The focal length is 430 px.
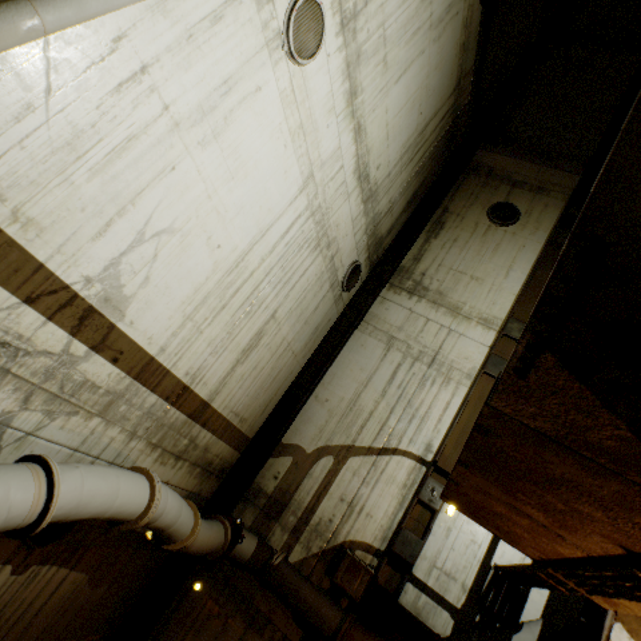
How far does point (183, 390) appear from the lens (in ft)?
21.6

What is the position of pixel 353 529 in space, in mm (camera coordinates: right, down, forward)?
(610, 3956, 8614)

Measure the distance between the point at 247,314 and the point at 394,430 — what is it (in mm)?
4294

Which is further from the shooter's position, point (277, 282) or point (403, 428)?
point (403, 428)

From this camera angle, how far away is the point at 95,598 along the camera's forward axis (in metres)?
7.19

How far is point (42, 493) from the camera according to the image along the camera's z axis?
357 centimetres

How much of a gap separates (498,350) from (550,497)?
23.0 ft

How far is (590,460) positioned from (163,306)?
184 inches

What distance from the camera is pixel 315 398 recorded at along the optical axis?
9951mm

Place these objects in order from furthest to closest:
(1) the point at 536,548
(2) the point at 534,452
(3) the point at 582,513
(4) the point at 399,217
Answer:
(4) the point at 399,217, (1) the point at 536,548, (3) the point at 582,513, (2) the point at 534,452

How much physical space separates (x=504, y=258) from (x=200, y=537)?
29.8ft

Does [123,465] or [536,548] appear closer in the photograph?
[536,548]

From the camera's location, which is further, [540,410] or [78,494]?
[78,494]

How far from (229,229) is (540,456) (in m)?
4.52

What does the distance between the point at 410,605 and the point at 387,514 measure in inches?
55.7

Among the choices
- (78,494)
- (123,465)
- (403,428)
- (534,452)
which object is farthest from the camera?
(403,428)

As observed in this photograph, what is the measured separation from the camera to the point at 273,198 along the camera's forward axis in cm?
626

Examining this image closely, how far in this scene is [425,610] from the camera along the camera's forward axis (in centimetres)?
787

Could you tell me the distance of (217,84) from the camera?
4.49 metres

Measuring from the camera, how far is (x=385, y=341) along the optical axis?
10337 mm

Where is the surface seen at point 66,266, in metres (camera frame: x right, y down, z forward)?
(-2.47, -0.54, 4.04)

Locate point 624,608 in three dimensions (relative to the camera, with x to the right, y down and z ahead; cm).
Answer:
(300, 282, 460)

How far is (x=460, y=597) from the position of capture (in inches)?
310
